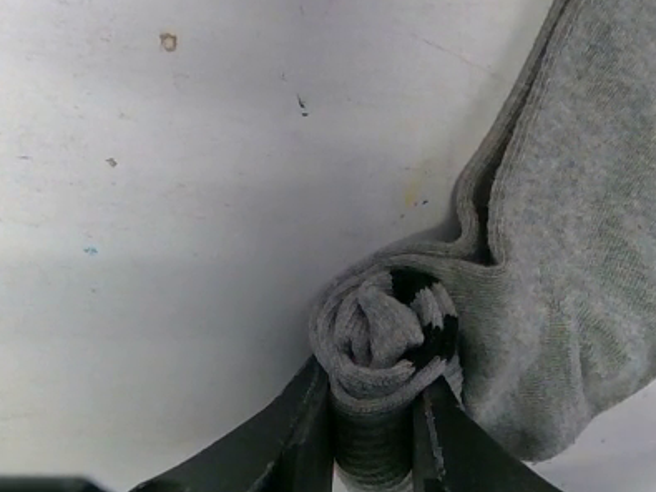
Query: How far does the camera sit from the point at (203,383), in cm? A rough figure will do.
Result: 15 cm
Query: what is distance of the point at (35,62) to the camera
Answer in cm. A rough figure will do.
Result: 11 cm
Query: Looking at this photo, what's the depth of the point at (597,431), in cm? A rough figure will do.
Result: 21 cm
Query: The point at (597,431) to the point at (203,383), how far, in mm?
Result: 139 mm
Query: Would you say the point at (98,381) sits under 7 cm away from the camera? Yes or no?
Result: no
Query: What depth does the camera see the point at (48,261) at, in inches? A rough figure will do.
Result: 5 in
